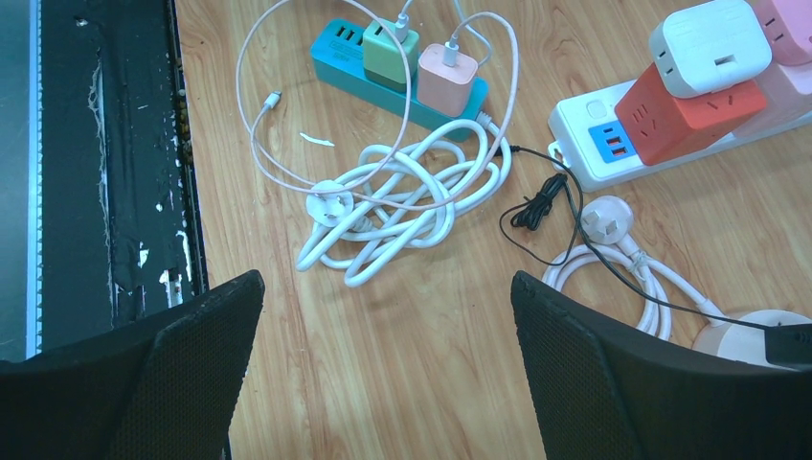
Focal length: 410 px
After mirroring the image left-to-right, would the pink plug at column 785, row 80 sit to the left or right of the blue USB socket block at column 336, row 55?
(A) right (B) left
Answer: B
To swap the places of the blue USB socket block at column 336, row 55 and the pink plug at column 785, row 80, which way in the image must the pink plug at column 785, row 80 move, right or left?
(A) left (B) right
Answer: A
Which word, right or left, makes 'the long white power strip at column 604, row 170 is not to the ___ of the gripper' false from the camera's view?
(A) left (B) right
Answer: B
